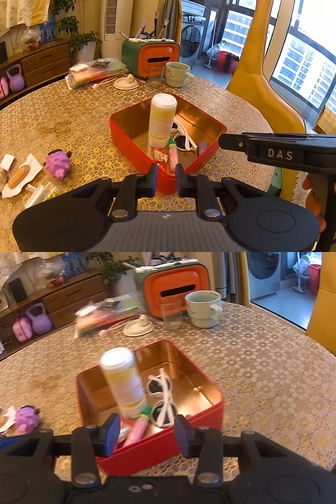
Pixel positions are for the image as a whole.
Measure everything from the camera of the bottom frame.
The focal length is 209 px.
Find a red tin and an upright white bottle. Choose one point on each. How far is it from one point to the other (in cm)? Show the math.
Red tin: pixel (151, 449), depth ≈ 23.2 cm
Upright white bottle: pixel (124, 382), depth ≈ 26.9 cm
Offset across the image ≈ 8.5 cm
Depth offset = 26.9 − 23.2 = 3.7 cm
Distance = √(offset across the image² + depth offset²) = √(8.5² + 3.7²) = 9.3 cm
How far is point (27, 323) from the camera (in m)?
1.480
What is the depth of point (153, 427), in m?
0.291
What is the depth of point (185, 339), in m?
0.473
